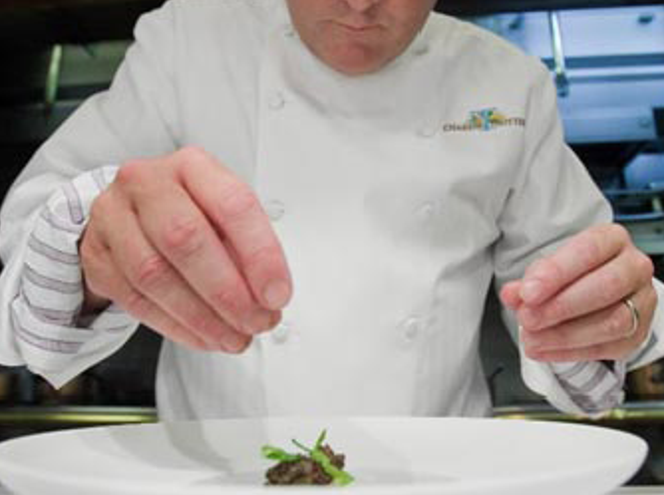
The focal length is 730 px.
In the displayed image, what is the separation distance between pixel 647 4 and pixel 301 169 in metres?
1.83

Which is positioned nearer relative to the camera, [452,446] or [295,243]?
[452,446]

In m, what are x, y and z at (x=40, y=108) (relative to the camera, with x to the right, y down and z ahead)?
(-1.33, -0.64, 3.33)

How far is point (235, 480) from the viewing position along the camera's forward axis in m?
0.65

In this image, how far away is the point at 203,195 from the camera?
512 mm

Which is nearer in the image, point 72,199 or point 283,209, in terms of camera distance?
point 72,199

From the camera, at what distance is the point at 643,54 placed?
2.97m

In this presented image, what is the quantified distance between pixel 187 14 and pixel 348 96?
1.14 ft

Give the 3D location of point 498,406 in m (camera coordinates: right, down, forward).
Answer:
(0.57, 0.54, 2.55)

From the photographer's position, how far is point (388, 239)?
1.10 m

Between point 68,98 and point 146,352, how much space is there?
3.99 ft

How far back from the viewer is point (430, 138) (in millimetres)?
1156

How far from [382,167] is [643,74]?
2.36 m

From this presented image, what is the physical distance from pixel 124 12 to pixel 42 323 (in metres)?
1.96

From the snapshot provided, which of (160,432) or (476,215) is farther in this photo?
(476,215)

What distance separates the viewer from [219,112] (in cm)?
121

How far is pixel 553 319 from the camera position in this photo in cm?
63

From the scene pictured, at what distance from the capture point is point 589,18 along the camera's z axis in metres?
2.89

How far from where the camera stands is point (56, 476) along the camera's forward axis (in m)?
0.37

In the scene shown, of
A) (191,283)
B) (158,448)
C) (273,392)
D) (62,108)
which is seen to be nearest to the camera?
(191,283)

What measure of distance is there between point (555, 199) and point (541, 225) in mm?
52

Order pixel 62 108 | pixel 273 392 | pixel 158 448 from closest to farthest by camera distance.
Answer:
pixel 158 448 < pixel 273 392 < pixel 62 108

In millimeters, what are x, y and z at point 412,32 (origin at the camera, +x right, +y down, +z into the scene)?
(121, -322, 1066)
